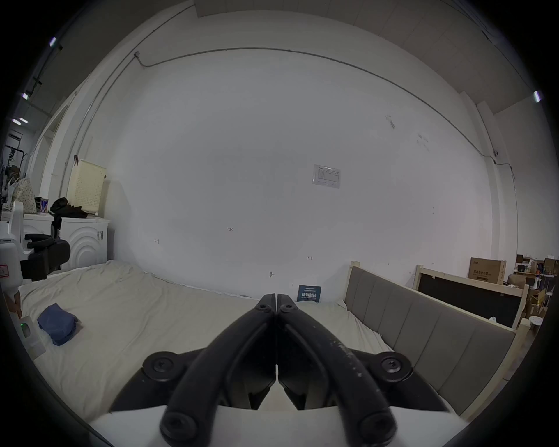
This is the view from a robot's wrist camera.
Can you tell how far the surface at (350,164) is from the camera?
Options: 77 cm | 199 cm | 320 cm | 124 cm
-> 124 cm
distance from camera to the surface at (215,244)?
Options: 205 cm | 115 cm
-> 115 cm
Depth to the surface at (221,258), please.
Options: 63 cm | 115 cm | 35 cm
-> 115 cm
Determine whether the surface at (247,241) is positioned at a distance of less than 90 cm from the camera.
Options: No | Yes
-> No
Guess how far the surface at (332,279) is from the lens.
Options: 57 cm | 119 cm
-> 119 cm
